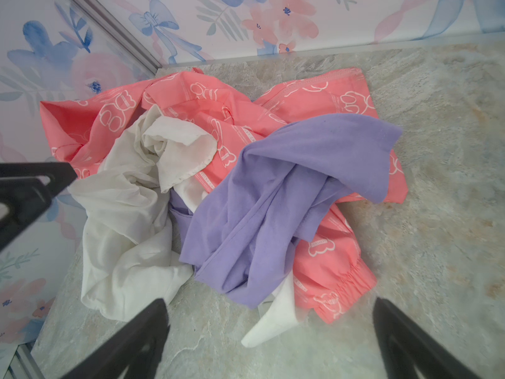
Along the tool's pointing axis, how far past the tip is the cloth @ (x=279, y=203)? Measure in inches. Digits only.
4.9
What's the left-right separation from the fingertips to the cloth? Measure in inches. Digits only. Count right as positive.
+0.4
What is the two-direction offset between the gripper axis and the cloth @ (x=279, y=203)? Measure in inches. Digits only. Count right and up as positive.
+0.4, -0.9
